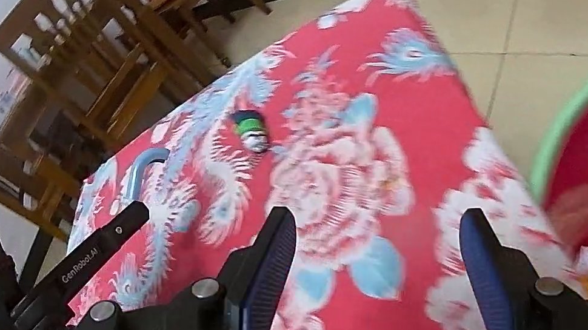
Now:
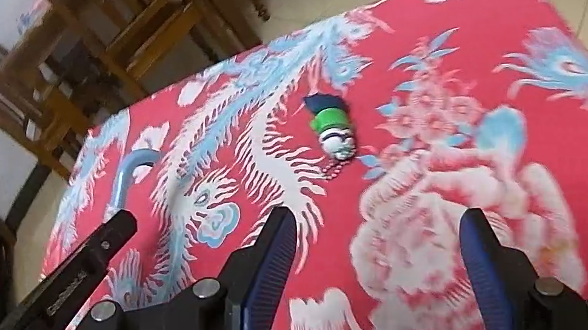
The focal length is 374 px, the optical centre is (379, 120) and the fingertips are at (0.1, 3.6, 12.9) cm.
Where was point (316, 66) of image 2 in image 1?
[244, 93]
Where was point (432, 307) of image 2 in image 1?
[314, 233]
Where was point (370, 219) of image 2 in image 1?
[277, 186]
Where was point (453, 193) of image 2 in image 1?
[327, 158]
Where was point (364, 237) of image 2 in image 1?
[274, 198]
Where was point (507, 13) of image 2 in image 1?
[374, 24]
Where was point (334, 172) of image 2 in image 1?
[257, 162]
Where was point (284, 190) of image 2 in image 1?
[226, 182]
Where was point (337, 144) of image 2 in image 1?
[253, 141]
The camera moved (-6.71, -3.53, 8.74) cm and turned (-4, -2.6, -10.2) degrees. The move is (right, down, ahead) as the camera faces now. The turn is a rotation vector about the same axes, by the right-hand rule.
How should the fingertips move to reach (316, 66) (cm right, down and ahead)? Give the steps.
In image 1: (244, 93)
Lens distortion: too large to triangulate
Estimated depth ≈ 30.1 cm
Right of the camera = (x - centre x) × depth / focal length = (316 - 379) × 30.1 / 374 = -5.1 cm
Down from the camera = (y - centre y) × depth / focal length = (66 - 120) × 30.1 / 374 = -4.3 cm
Offset = (right, down, depth) - fingertips = (-5.1, -4.3, 30.1) - (0.1, 3.6, 12.9) = (-5.2, -7.9, 17.2) cm
Between the fingers? no
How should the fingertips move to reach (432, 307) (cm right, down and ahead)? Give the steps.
In image 1: (314, 233)
Lens distortion: too large to triangulate
Estimated depth ≈ 15.5 cm
Right of the camera ≈ 2.4 cm
Down from the camera ≈ 8.6 cm
Offset = (right, down, depth) - fingertips = (2.4, 8.6, 15.5) - (0.1, 3.6, 12.9) = (2.3, 5.0, 2.6) cm
Between the fingers? no
